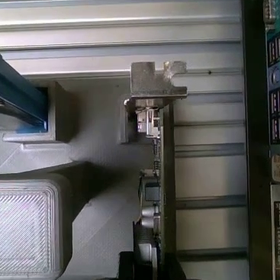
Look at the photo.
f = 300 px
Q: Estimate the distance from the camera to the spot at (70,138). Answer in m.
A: It's 0.214 m away.
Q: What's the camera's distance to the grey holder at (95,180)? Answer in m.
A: About 0.215 m.
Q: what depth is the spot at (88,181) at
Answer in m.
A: Its depth is about 0.207 m.
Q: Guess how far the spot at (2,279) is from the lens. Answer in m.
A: I'd estimate 0.077 m.
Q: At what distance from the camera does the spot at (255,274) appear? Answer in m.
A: 0.206 m or so.
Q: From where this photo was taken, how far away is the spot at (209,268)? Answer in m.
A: Depth: 0.221 m.
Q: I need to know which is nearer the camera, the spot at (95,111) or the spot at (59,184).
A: It's the spot at (59,184).
